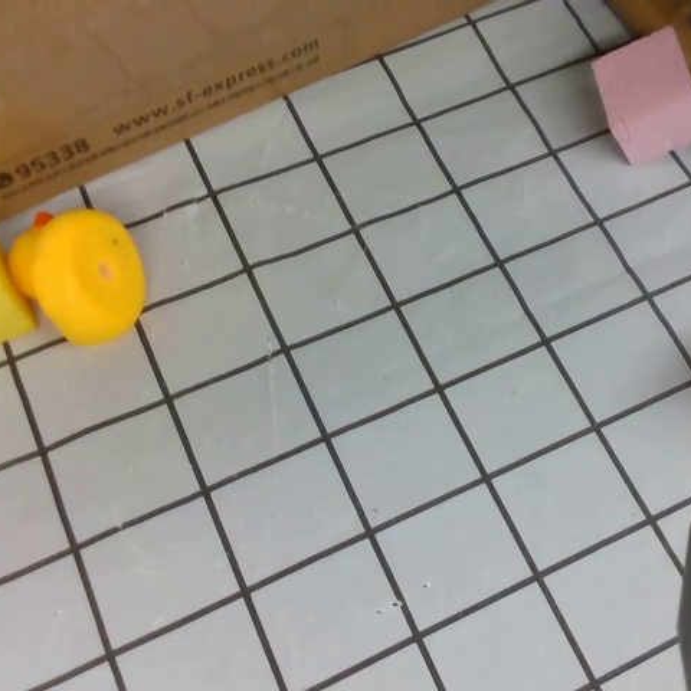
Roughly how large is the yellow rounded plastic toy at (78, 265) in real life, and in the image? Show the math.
Actual span ≈ 5.2 cm
Opposite edges: (36, 220), (133, 323)
Apparent span = √((133 - 36)² + (323 - 220)²) = 141 px
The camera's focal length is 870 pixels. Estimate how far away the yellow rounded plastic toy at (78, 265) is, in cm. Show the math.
Distance from the camera = focal length × actual span / apparent span = 870 × 5.2 / 141 = 32.1 cm
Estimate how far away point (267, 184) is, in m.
0.38
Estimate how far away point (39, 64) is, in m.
0.30
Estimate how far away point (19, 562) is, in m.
0.31
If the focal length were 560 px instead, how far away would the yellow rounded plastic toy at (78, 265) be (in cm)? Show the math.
Distance from the camera = focal length × actual span / apparent span = 560 × 5.2 / 141 = 20.7 cm
